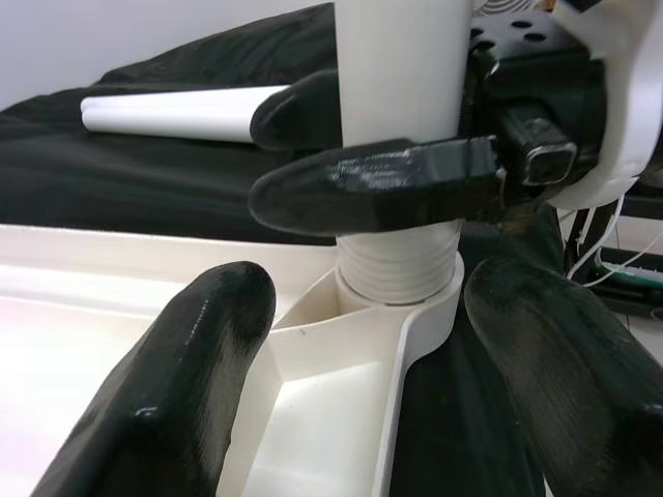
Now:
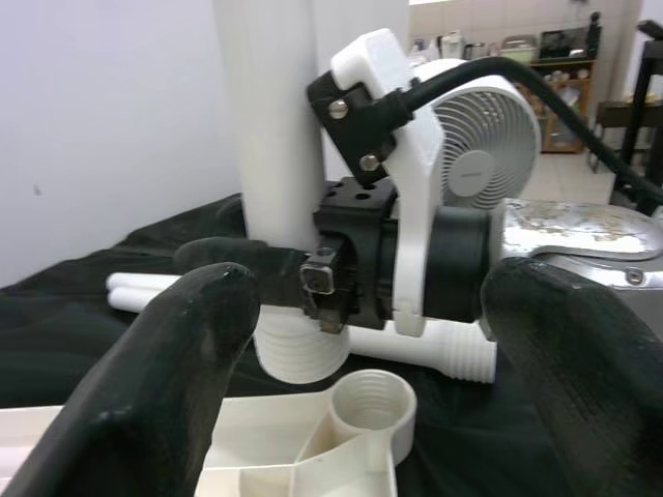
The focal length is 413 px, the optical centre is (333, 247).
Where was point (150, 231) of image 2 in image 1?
[127, 70]
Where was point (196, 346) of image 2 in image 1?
on the gripper
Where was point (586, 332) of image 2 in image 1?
on the gripper
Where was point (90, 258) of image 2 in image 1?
[66, 92]
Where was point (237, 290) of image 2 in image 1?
on the gripper
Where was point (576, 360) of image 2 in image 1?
on the gripper
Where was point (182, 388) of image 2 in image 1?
on the gripper
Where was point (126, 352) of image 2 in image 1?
on the gripper
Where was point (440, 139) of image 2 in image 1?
out of view
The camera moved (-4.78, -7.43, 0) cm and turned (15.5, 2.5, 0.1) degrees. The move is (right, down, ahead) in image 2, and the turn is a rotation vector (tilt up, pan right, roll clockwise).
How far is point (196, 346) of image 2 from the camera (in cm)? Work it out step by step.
In image 1: it moves with the camera, so can't triangulate
Estimated depth ~ 6.7 cm
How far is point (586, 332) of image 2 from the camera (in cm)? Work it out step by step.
In image 1: it moves with the camera, so can't triangulate
Estimated depth ~ 6.6 cm
